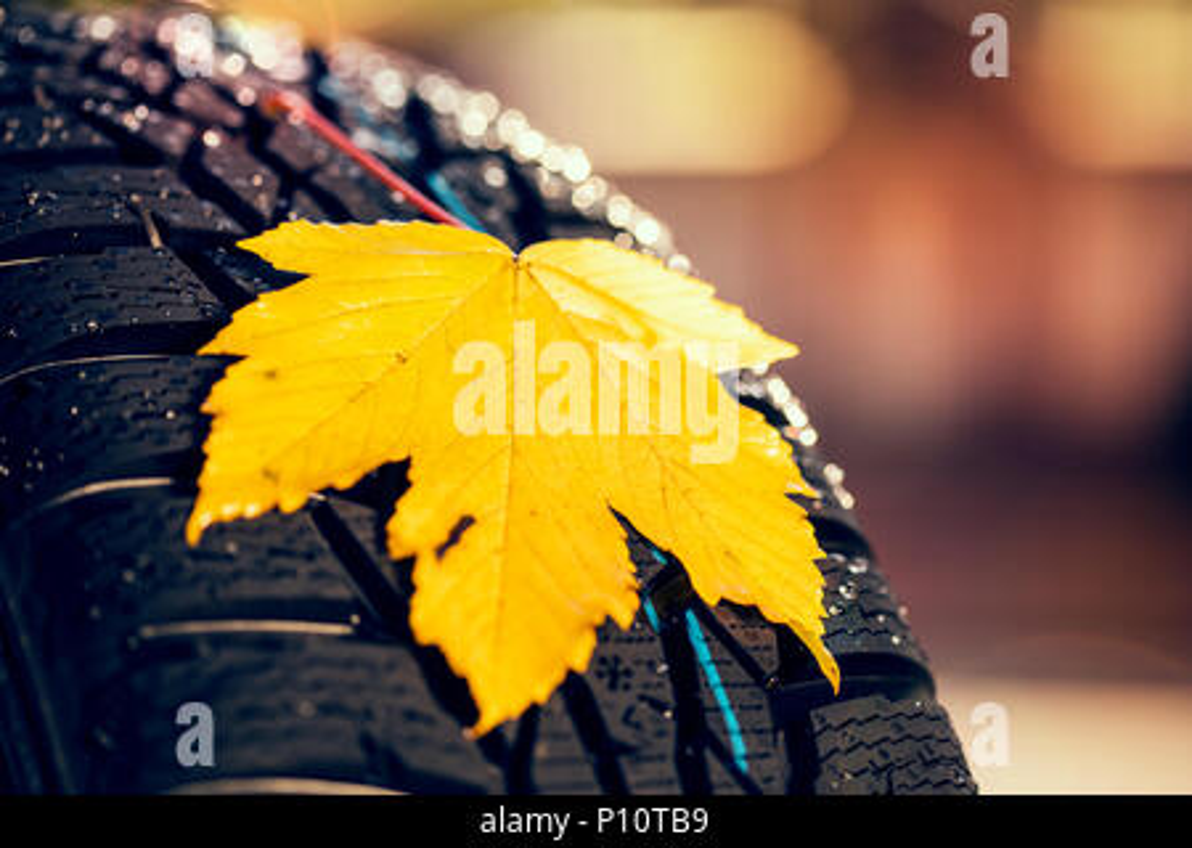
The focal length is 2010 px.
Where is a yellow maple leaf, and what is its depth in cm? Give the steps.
Pixel: (509, 441)
Edge pixels: (223, 329), (817, 557)
Apparent size = sqrt((817 - 223)**2 + (557 - 329)**2) = 636 px
Physical size ~ 10.5 cm
Depth = focal length * physical size / apparent size = 2010 * 10.5 / 636 = 33.2 cm
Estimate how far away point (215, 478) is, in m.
0.313
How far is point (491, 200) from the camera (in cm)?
42.6
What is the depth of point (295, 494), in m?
0.316
